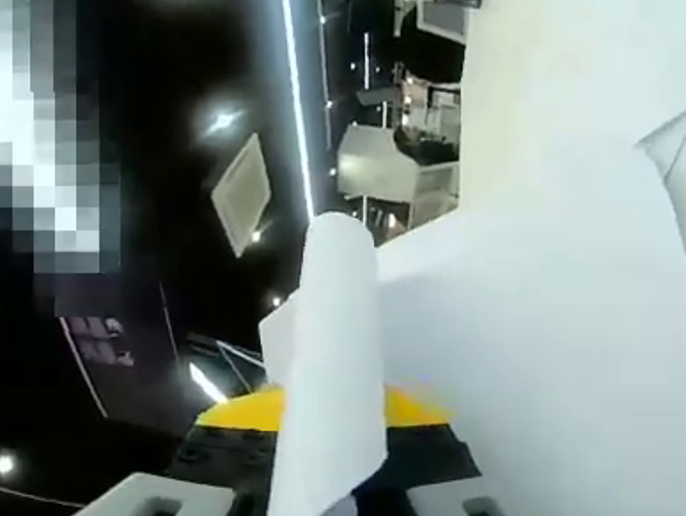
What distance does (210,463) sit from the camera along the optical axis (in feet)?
0.231

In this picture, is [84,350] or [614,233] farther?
[84,350]

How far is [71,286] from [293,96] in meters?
3.863

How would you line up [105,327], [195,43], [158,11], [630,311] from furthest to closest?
[195,43] → [158,11] → [105,327] → [630,311]

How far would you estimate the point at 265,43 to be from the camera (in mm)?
3282

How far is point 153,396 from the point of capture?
2.701 ft

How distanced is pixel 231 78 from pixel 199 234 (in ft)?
4.802

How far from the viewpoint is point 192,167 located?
113.77 inches

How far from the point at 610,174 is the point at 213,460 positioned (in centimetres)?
16.4

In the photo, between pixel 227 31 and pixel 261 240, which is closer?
pixel 227 31

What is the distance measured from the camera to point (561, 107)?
0.599ft

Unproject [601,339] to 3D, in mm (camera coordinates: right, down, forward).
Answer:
(87, 29, 102)

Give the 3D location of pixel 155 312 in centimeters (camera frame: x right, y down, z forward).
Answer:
(-38.6, 12.1, 70.0)

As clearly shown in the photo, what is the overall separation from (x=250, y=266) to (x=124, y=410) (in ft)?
10.943

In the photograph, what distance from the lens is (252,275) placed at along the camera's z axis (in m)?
4.231

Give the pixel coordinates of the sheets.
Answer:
(601, 254)

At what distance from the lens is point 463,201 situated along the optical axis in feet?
2.107

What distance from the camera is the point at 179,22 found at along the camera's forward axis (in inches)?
87.83
